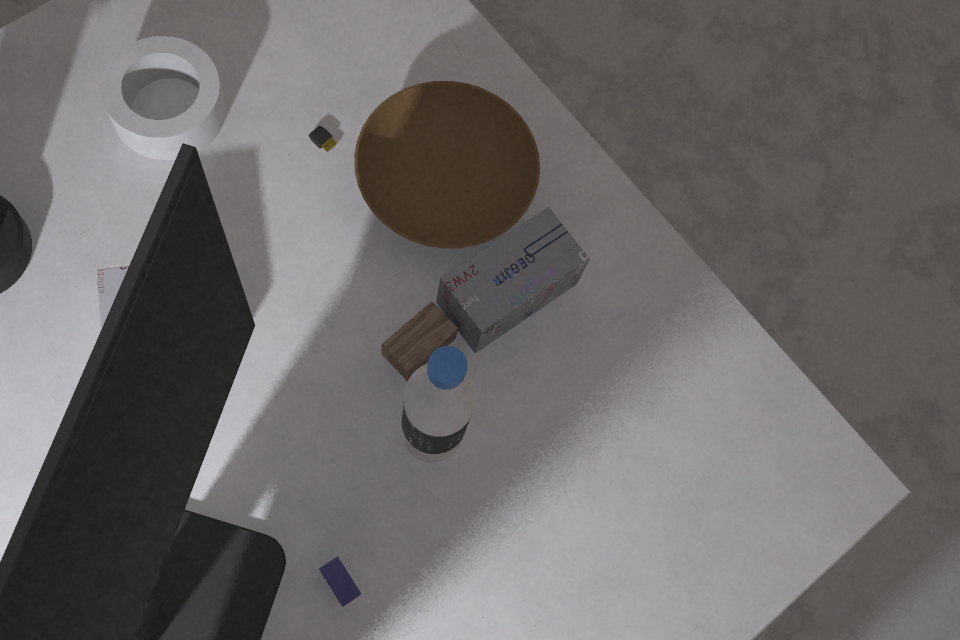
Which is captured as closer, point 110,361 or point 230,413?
point 110,361

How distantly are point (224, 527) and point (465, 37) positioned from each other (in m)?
0.577

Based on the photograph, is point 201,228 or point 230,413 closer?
point 201,228

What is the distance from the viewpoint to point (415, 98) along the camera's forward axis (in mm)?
1104

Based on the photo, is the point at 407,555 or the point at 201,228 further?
the point at 407,555

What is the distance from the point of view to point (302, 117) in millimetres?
1119

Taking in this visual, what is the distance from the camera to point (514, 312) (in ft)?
3.307

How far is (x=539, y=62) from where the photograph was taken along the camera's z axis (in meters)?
2.156

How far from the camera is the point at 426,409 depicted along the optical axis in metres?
0.867

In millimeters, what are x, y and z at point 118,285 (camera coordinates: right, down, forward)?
(-326, -31, 963)

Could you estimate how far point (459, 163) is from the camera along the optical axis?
111.5 centimetres

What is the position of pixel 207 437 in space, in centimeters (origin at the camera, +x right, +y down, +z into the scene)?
(-22.1, 9.5, 86.8)

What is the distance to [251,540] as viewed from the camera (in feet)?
3.176

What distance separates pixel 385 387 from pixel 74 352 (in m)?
0.297

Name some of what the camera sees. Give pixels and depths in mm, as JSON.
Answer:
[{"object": "bowl", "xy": [447, 164], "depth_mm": 1113}]

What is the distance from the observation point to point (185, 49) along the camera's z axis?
3.535 ft

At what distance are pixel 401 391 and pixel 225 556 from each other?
0.222 meters

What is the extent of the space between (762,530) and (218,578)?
51.0 centimetres
